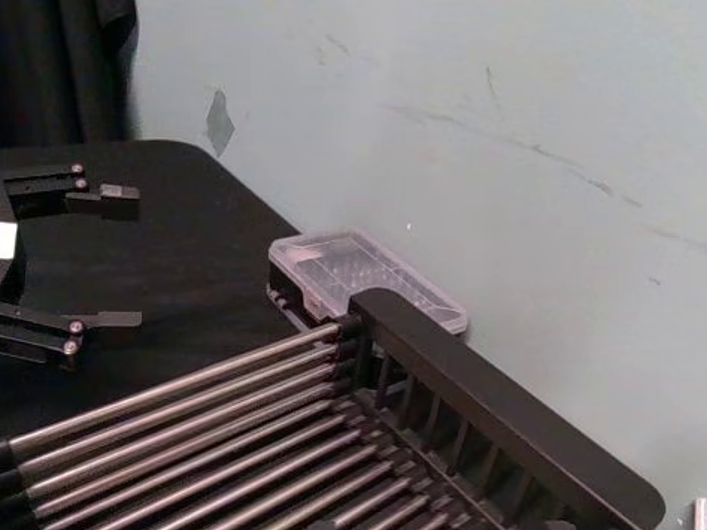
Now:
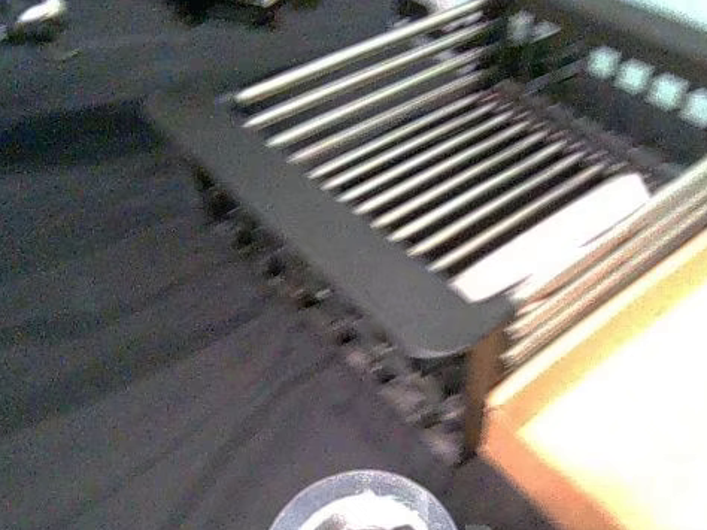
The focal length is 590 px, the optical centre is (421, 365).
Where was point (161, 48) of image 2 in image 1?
hidden
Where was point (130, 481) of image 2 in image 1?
out of view
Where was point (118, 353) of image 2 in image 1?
out of view
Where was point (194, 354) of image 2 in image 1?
out of view
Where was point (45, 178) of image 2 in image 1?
out of view
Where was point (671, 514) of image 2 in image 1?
out of view
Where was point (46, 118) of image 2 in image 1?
out of view
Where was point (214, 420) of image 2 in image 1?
out of view
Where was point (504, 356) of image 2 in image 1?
out of view
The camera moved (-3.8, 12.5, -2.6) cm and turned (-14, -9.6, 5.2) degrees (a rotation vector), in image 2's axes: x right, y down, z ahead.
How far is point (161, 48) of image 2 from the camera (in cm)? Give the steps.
Match in image 1: hidden, so can't triangulate
Depth ≈ 51.3 cm
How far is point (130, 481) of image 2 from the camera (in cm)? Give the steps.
Match in image 1: out of view, so can't triangulate
Depth ≈ 25.3 cm
